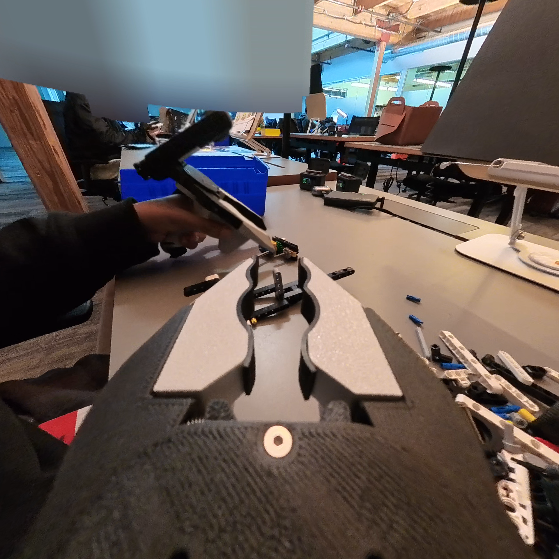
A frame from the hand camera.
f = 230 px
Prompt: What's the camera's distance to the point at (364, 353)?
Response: 7.4 cm or so.

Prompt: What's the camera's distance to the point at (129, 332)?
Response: 23.7 cm or so.

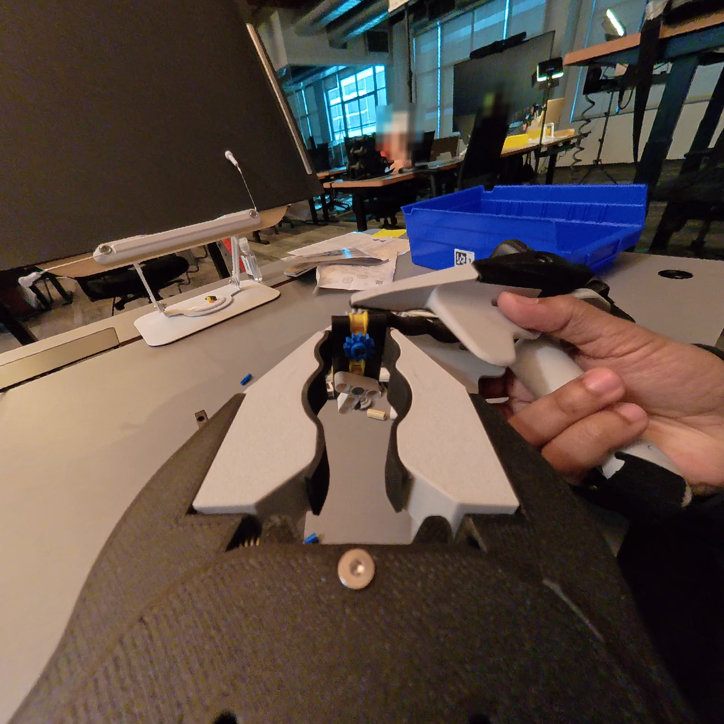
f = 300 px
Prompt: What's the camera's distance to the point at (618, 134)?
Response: 422.2 cm or so.

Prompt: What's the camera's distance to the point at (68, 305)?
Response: 313.1 cm or so.

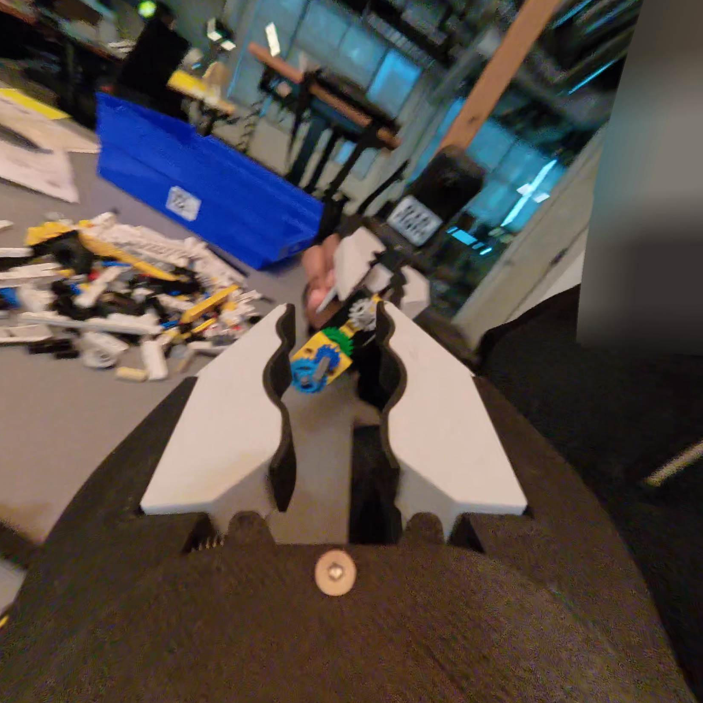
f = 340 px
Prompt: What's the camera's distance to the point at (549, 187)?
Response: 462.4 cm or so.

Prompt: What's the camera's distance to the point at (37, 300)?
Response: 23.2 cm or so.

